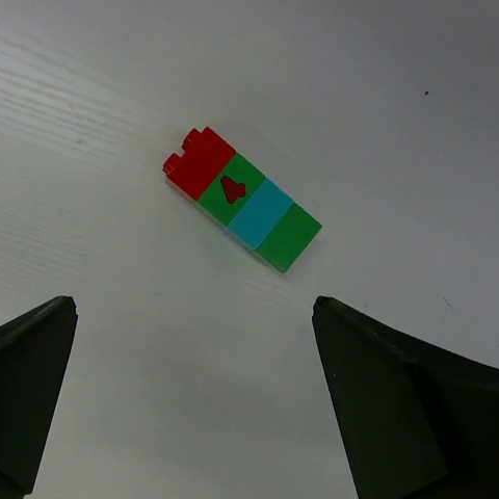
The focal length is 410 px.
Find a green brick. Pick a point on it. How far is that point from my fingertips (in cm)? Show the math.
Where the fingertips would meet: at (191, 305), depth ≈ 14.9 cm
Green brick: at (240, 171), depth ≈ 20.0 cm
Ahead = object depth - fingertip depth = 20.0 - 14.9 = 5.1 cm
Right of the fingertips ≈ 2.4 cm
Down from the fingertips ≈ -5.8 cm
Distance = √(ahead² + right² + down²) = √(5.1² + 2.4² + (-5.8)²) = 8.1 cm
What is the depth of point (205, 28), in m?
0.222
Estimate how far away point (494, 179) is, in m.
0.245
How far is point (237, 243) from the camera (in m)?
0.234
